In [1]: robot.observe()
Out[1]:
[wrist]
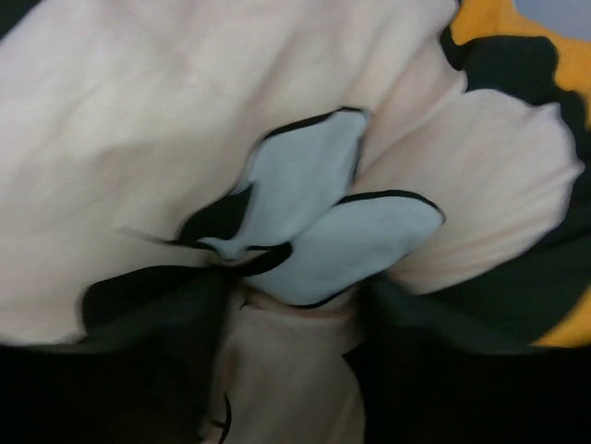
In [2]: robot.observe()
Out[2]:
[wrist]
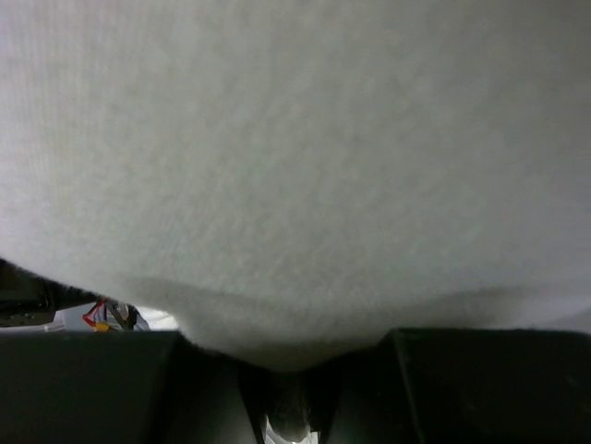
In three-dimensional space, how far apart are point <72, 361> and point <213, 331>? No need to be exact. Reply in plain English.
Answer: I get 3 cm.
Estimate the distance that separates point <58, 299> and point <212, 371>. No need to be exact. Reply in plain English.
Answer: Best guess: 50 cm.
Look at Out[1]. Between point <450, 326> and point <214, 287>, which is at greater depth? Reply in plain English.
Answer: Point <214, 287> lies farther out.
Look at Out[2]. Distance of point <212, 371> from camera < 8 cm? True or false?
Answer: True.
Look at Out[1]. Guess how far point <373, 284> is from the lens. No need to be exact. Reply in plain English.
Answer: Roughly 11 cm from the viewpoint.
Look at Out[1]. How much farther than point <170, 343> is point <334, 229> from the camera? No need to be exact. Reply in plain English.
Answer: Point <334, 229> is 3 cm farther back.
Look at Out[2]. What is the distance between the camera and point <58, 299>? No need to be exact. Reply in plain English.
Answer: Depth: 44 cm.
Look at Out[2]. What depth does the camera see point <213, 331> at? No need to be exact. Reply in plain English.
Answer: Close to 6 cm.
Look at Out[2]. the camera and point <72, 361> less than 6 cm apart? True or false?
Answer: True.
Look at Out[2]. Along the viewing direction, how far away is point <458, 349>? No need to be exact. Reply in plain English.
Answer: Roughly 3 cm from the viewpoint.
